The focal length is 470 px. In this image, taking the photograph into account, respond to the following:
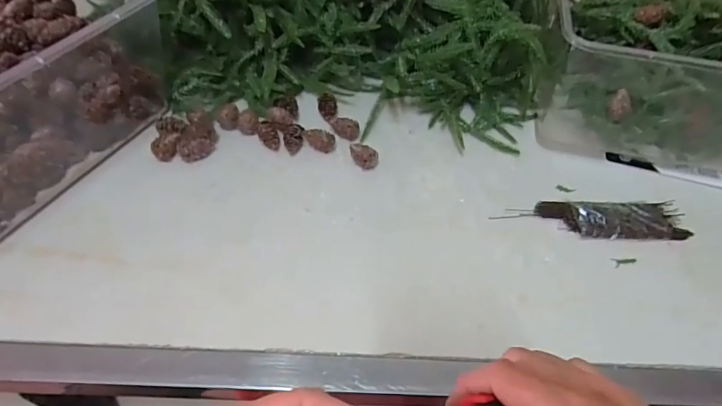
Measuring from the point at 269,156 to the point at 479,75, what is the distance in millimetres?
255

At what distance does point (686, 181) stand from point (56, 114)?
0.653m

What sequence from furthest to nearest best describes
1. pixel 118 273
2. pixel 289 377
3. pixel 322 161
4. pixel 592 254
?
pixel 322 161, pixel 592 254, pixel 118 273, pixel 289 377

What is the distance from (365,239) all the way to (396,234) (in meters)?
0.032

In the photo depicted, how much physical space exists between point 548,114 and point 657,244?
0.591 feet

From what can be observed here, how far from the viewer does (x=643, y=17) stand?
54.5 cm

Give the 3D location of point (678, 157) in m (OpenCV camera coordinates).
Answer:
(0.362, -0.052, 0.540)

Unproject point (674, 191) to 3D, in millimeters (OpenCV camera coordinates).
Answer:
(332, -12, 501)

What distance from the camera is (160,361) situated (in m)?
0.371

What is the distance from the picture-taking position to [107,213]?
0.447 metres

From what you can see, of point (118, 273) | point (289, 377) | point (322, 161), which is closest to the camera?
point (289, 377)

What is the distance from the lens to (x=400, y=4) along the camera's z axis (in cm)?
54.3

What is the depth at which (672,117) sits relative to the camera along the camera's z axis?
516 mm

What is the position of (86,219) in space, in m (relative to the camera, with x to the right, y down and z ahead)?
(-0.255, 0.016, 0.441)

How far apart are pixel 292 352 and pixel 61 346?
0.180 m

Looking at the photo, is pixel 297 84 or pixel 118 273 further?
pixel 297 84

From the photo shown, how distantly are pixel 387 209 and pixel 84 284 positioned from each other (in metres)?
0.281

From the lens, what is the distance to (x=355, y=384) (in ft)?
1.200

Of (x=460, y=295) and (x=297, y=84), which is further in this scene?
(x=297, y=84)

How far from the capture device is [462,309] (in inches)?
16.29

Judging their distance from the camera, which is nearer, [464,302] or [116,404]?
[464,302]

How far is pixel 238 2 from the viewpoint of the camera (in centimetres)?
52.6

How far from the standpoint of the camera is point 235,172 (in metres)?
0.497
